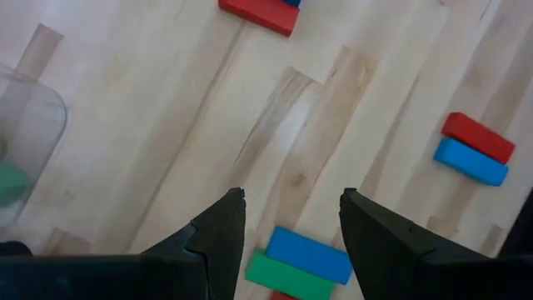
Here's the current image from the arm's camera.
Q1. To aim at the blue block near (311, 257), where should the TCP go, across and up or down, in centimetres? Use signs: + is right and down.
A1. +3.3, +13.7

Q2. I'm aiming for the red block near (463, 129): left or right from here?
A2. right

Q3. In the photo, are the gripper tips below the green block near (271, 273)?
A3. no

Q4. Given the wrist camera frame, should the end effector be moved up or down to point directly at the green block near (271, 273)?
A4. down

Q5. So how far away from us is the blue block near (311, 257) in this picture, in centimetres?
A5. 27.2

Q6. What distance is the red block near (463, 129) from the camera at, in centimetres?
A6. 28.3

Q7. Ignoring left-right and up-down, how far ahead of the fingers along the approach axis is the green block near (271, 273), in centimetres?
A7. 11.6

